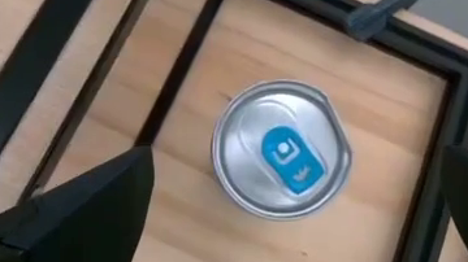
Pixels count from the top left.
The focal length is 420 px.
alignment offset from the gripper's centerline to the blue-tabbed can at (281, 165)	0.1 in left, 1.0 in down
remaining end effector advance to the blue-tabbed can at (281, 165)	1.6 in
